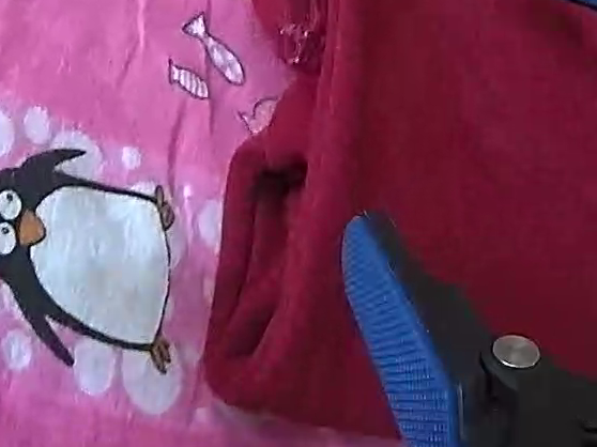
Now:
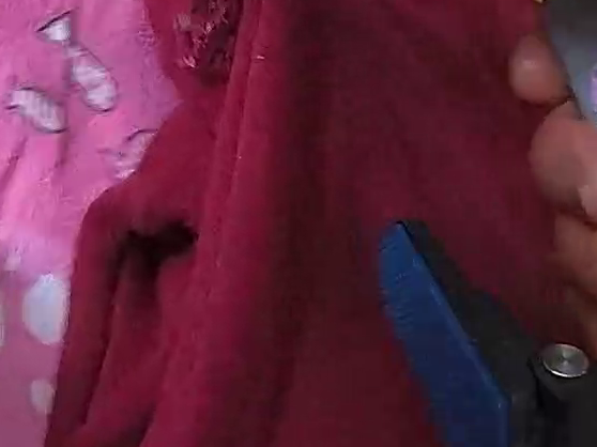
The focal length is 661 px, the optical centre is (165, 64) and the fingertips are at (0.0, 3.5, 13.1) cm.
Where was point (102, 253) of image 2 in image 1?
[244, 187]
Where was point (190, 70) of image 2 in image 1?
[296, 64]
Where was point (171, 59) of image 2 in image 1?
[281, 53]
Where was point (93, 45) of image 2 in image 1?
[223, 36]
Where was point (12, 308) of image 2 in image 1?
[190, 224]
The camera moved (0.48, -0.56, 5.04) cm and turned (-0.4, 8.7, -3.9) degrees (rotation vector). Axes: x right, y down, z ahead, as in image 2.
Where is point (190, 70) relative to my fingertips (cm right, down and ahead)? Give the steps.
Match in image 1: (296, 64)
Lens distortion: small
With the camera's turn undone = (296, 64) rotated by (0.4, -8.7, 3.9) degrees = (194, 65)
Disparity in y = 65 - 70 = -5 px, too small to triangulate
Depth by eye ≈ 15.3 cm
Right of the camera = (x - centre x) * depth / focal length = (190 - 165) * 15.3 / 661 = 0.6 cm
Down from the camera = (y - centre y) * depth / focal length = (70 - 64) * 15.3 / 661 = 0.1 cm
From the fingertips = (right, down, depth) - fingertips = (0.6, 0.1, 15.3) - (0.0, 3.5, 13.1) = (0.6, -3.4, 2.2) cm
Would the fingertips close on that exact spot? no
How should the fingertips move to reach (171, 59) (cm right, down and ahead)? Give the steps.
Match in image 1: (281, 53)
Lens distortion: small
With the camera's turn undone = (281, 53) rotated by (0.4, -8.7, 3.9) degrees = (180, 53)
Disparity in x = 180 - 171 = 9 px, too small to triangulate
Depth by eye ≈ 16.0 cm
Right of the camera = (x - centre x) * depth / focal length = (171 - 165) * 16.0 / 661 = 0.1 cm
Down from the camera = (y - centre y) * depth / focal length = (59 - 64) * 16.0 / 661 = -0.1 cm
From the fingertips = (right, down, depth) - fingertips = (0.1, -0.1, 16.0) - (0.0, 3.5, 13.1) = (0.1, -3.6, 2.9) cm
Would the fingertips close on that exact spot? no
